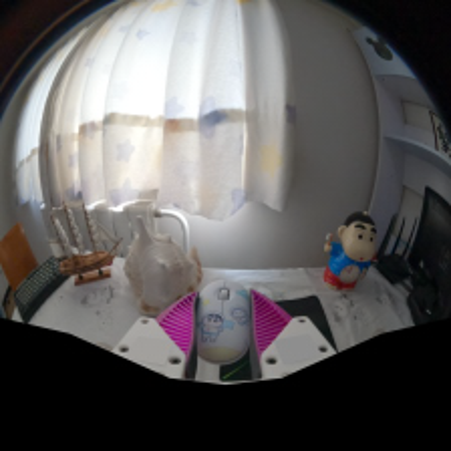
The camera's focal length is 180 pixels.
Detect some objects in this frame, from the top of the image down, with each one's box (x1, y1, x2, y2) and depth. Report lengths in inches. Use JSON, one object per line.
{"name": "wooden sailing ship model", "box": [50, 203, 121, 284], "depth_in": 13.5}
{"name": "cartoon boy figurine", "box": [324, 211, 377, 290], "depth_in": 14.7}
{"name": "large conch shell", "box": [125, 217, 201, 316], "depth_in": 12.0}
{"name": "black mouse pad", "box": [219, 296, 336, 383], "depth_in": 14.4}

